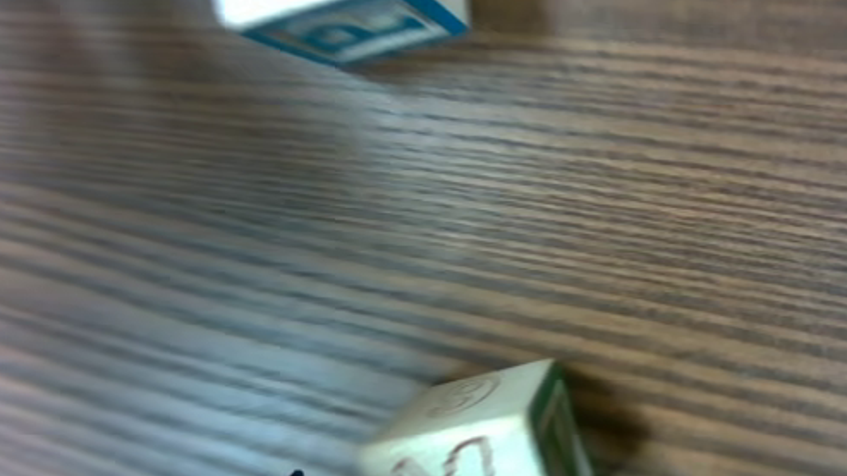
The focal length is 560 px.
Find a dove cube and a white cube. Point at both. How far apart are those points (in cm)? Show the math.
Dove cube: pixel (475, 464), depth ~ 8.5 cm
White cube: pixel (337, 30), depth ~ 8.6 cm
Gap in the image plane ~ 7.0 cm
Depth gap = 8.6 - 8.5 = 0.1 cm
Distance = sqrt(gap in the image plane**2 + depth gap**2) = sqrt(7.0**2 + 0.1**2) = 7.0 cm
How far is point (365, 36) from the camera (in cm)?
9.1
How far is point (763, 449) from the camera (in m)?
0.102
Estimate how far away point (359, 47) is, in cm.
9.6
